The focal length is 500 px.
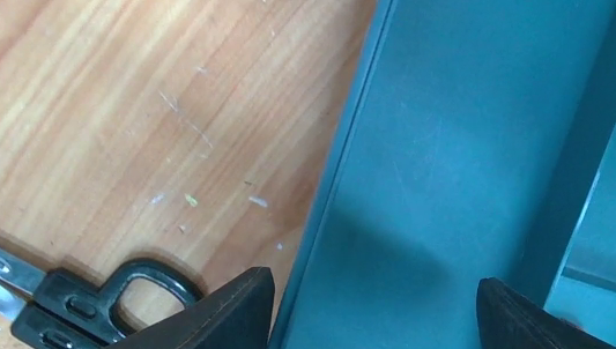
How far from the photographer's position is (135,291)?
16.5 centimetres

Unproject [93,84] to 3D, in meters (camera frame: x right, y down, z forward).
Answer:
(-0.063, -0.026, 0.159)

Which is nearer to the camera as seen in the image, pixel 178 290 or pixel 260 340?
pixel 260 340

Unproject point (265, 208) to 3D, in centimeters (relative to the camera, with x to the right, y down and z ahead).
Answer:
(-1.3, 1.1, 16.4)

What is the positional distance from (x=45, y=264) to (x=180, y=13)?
8.8 cm

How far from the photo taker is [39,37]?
0.518 ft

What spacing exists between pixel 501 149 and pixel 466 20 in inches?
1.69

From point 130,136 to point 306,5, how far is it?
2.64 inches

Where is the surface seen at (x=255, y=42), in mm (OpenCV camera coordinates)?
(-15, -40, 159)

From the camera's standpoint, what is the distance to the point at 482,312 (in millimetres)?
132

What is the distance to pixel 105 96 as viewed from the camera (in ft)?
0.52

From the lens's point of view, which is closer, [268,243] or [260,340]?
[260,340]

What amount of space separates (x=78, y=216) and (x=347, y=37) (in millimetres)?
100

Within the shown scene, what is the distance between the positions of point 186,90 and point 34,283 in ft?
0.24

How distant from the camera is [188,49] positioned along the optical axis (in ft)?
0.52

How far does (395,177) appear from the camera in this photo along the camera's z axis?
0.16 meters

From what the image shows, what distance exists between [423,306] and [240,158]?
7.9cm

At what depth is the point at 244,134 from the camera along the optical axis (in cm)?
16.1

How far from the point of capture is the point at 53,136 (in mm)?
161

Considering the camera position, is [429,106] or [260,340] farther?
[429,106]

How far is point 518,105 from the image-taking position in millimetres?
160
